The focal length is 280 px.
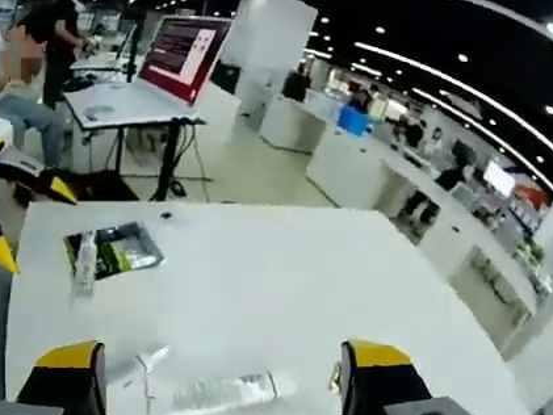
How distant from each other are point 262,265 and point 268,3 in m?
4.71

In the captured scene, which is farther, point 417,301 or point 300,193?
point 300,193

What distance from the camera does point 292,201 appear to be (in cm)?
261.5

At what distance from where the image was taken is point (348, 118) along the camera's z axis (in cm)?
296.6

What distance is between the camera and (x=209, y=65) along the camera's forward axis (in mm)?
534

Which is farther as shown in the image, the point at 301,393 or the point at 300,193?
the point at 300,193

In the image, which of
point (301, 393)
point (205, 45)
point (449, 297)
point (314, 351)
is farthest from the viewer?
point (449, 297)

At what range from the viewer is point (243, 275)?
19.33 inches

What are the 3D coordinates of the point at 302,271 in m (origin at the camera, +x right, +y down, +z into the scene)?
(0.057, 0.132, 0.572)

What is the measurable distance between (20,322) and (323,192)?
3.05 meters

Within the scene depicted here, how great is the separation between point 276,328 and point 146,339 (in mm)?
205

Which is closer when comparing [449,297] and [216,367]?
[216,367]

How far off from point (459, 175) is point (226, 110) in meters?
3.06

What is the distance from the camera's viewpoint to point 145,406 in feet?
0.75

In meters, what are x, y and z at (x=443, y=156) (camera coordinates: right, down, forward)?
(3.305, -1.007, 4.672)

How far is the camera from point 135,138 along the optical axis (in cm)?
214.3

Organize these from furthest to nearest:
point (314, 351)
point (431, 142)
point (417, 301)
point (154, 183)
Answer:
1. point (431, 142)
2. point (154, 183)
3. point (417, 301)
4. point (314, 351)

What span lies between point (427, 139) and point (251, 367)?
5.72 metres

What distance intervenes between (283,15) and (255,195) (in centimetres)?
348.3

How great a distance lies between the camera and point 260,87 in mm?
4277

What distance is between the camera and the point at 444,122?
4.57 metres

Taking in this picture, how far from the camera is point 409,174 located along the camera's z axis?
8.332ft

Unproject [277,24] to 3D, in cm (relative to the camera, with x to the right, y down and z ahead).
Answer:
(17.1, -306.3, 393.9)
